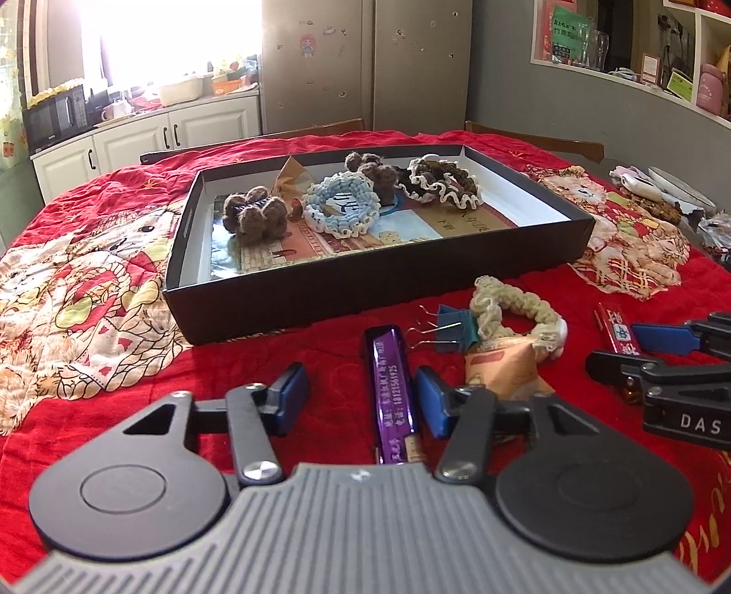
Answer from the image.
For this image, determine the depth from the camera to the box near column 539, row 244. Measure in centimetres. 22.4 centimetres
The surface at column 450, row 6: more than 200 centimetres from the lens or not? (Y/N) N
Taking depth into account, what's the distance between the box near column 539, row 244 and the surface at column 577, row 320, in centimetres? 6.3 centimetres
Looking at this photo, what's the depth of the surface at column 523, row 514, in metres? 0.044 metres
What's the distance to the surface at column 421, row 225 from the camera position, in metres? 0.281 metres
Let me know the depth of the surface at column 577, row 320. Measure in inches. 7.8 inches
